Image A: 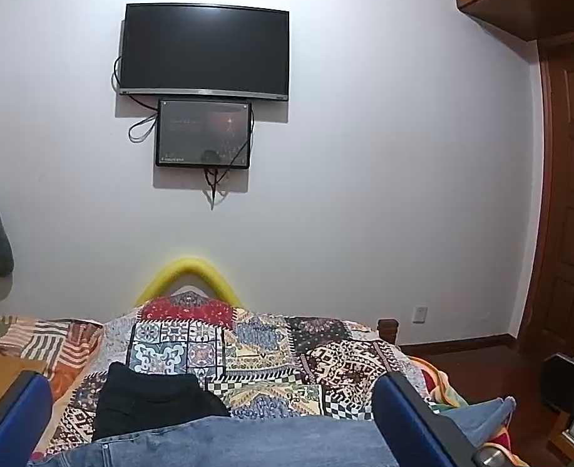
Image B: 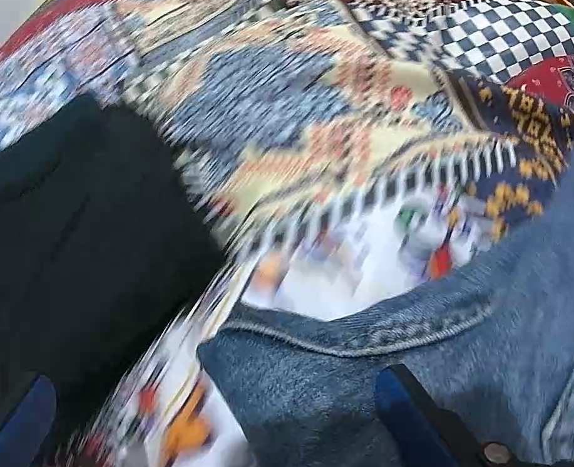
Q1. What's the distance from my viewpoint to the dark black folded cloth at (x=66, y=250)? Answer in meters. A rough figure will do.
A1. I'd say 0.2 m.

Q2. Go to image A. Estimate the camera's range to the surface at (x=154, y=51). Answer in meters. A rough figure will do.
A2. 1.4 m or so.

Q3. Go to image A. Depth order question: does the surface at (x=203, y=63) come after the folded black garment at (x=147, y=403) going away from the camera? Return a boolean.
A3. True

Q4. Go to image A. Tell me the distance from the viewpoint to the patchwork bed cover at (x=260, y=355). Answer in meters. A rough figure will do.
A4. It's about 0.8 m away.

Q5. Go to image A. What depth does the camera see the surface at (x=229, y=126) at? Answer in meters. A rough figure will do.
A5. Roughly 1.6 m.

